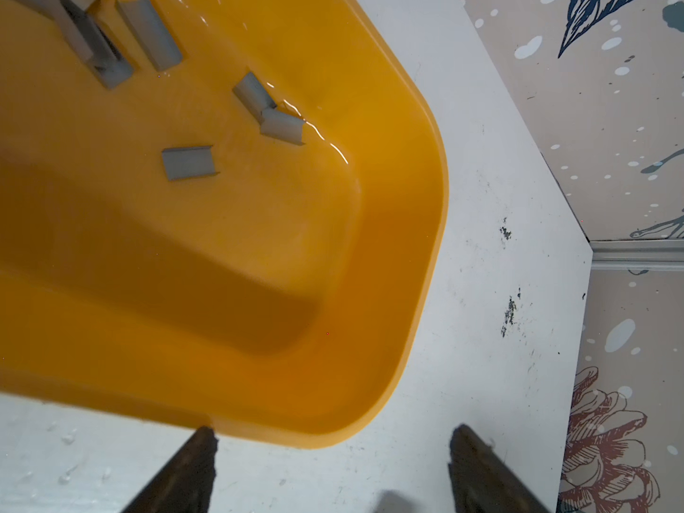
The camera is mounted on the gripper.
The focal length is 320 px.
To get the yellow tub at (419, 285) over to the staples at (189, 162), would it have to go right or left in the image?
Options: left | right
left
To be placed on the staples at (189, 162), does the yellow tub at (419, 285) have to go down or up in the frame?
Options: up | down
up
